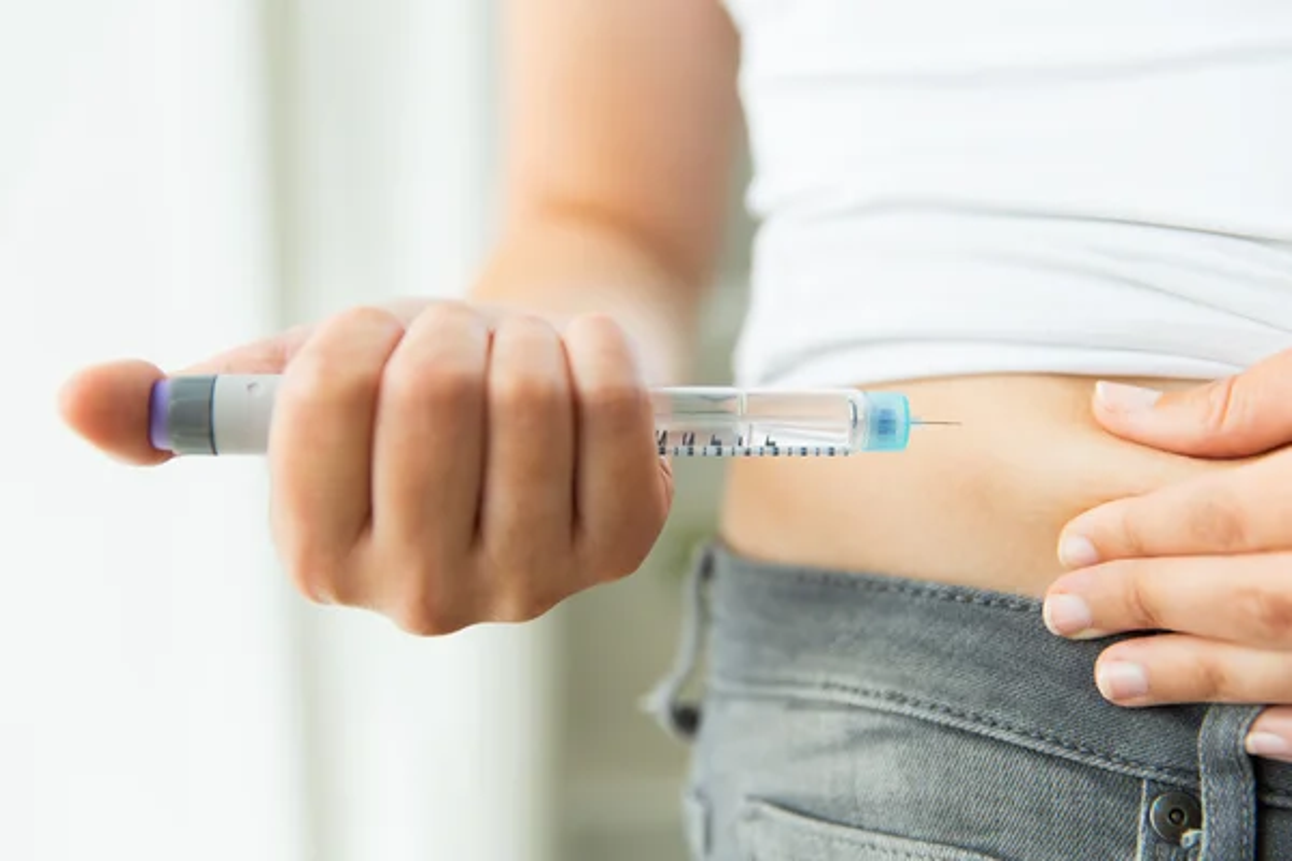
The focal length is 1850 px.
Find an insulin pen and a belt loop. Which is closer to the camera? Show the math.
Insulin pen: at (679, 420), depth ≈ 35.7 cm
Belt loop: at (685, 655), depth ≈ 48.4 cm
Compare the depths: 35.7 < 48.4
Closer: insulin pen
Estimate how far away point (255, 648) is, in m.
0.474
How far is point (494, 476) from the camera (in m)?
0.325
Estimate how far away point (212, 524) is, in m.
0.461
